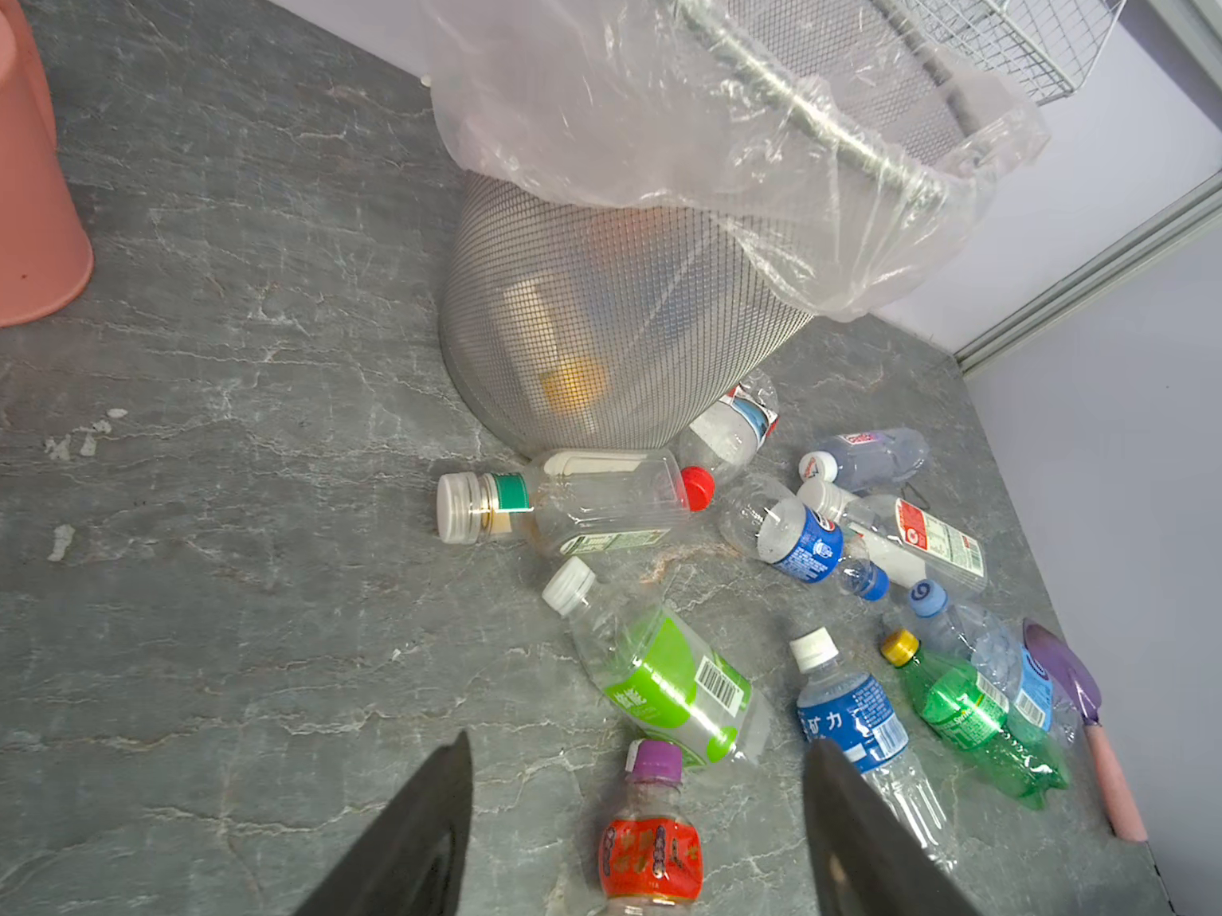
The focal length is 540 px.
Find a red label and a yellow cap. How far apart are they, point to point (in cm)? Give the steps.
Red label: pixel (649, 851), depth: about 27.8 cm
Yellow cap: pixel (898, 645), depth: about 47.9 cm
Offset in the image plane: about 23.4 cm
Depth offset = 47.9 - 27.8 = 20.1 cm
Distance = sqrt(offset in the image plane^2 + depth offset^2) = sqrt(23.4^2 + 20.1^2) = 30.8 cm
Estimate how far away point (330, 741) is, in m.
0.274
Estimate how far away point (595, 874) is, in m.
0.308
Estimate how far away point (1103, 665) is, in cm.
70.6
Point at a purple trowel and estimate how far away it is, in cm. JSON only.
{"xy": [1111, 784], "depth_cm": 55.6}
